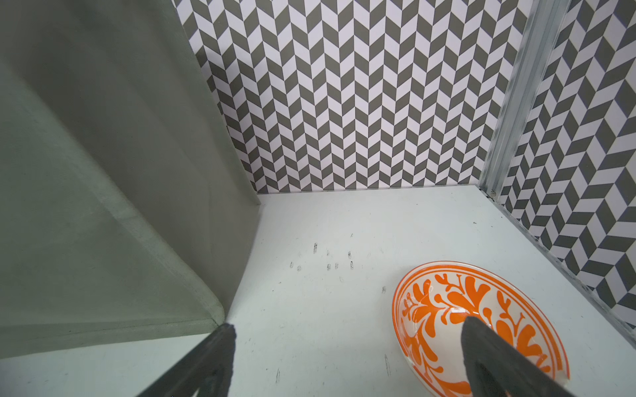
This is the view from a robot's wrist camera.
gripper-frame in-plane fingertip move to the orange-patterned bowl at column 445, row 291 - Right by 4.3 inches, down by 3.4 inches.
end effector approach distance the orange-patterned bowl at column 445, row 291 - 4.1 inches.
